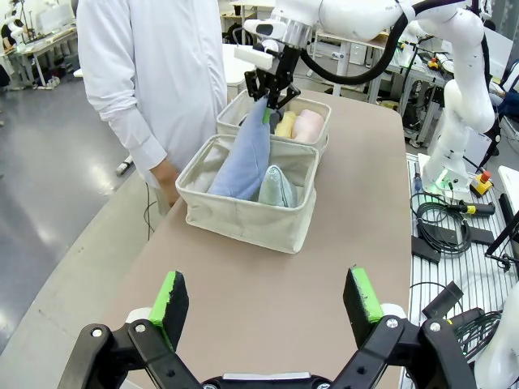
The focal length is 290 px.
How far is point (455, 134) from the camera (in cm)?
84.5
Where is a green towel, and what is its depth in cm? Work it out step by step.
Pixel: (278, 192)
Opposite edges: (277, 205), (282, 171)
Size in pixels = √((282 - 277)² + (205 - 171)²) = 34 px
True size ≈ 6.5 cm
Depth = focal length · true size / size in pixels = 290 · 6.5 / 34 = 55.4 cm
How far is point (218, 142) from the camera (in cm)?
74.1
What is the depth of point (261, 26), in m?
0.484
